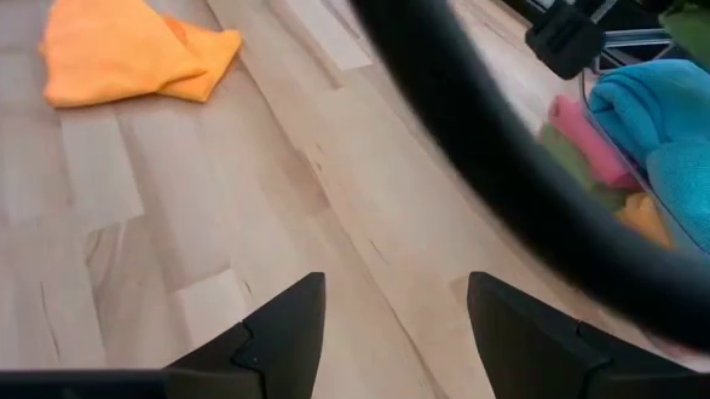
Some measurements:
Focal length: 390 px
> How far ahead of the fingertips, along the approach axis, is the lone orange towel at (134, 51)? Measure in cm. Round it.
around 33 centimeters
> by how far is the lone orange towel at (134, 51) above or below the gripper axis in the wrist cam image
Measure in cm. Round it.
up: 8 centimeters
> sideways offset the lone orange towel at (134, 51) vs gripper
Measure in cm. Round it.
left: 25 centimeters
